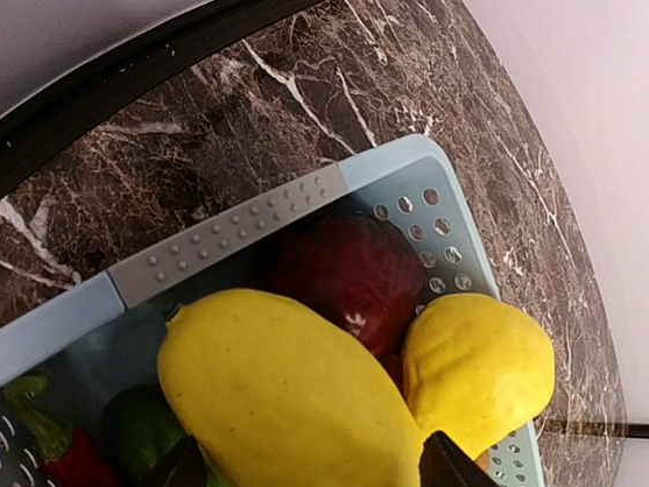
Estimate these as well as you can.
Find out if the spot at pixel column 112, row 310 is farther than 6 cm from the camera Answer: Yes
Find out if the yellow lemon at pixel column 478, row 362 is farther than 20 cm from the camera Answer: No
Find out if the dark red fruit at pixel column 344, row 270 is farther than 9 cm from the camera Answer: Yes
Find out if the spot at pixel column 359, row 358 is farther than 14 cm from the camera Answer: No
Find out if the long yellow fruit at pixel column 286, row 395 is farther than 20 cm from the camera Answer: No
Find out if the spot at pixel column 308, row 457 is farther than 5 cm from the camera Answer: Yes
